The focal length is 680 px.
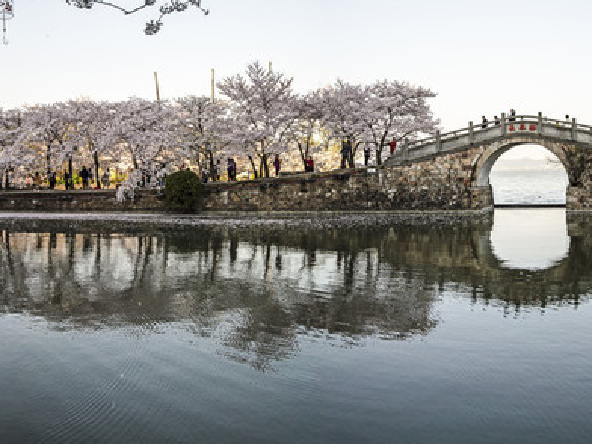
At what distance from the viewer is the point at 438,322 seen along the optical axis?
10183 millimetres

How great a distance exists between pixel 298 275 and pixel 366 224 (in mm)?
15121

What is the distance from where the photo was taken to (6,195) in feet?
135

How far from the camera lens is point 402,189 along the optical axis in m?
36.6

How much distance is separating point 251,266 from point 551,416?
35.2 ft

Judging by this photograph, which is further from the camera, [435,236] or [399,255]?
[435,236]

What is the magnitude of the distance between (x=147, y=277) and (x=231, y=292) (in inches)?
110

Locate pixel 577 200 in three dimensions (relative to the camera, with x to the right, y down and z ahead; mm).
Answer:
(15007, -1166, 35552)

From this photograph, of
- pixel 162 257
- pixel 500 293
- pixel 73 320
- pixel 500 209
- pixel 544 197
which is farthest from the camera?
pixel 544 197

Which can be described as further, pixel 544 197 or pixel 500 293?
pixel 544 197

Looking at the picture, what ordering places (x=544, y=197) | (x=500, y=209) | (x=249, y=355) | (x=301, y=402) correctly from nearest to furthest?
(x=301, y=402)
(x=249, y=355)
(x=500, y=209)
(x=544, y=197)

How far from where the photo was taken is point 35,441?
5944 mm

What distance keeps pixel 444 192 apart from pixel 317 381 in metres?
30.2

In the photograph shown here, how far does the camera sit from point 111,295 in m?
12.6

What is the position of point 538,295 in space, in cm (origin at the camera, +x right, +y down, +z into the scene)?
(442, 133, 1223)

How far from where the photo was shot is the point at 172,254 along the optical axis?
744 inches

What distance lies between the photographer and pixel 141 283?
45.8 feet

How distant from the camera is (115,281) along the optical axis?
14204mm

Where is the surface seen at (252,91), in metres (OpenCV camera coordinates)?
(-2.68, -8.25, 42.73)

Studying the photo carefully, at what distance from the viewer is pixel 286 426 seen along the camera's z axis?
6.12 meters

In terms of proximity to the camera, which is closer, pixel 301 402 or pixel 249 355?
pixel 301 402

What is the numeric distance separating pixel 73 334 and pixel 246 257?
878cm

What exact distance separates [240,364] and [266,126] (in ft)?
113
